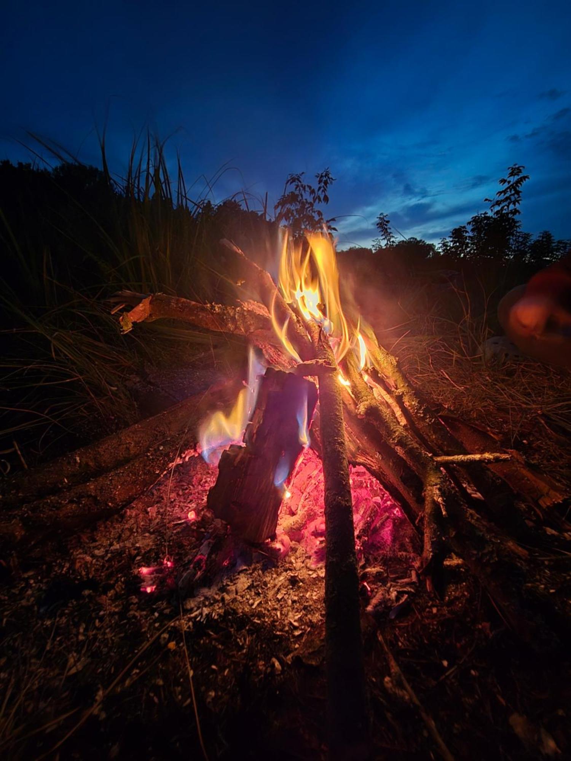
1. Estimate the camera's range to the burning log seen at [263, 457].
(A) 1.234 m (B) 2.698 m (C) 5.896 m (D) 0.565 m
D
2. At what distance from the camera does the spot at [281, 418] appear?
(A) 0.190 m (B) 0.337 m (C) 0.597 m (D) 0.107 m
C
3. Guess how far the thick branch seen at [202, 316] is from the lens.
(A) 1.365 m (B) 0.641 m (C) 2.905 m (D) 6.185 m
B
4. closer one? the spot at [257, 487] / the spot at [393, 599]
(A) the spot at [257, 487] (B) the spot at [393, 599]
B
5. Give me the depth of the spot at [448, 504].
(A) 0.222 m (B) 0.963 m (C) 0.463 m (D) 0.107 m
C
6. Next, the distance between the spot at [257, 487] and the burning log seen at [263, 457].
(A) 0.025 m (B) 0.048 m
B
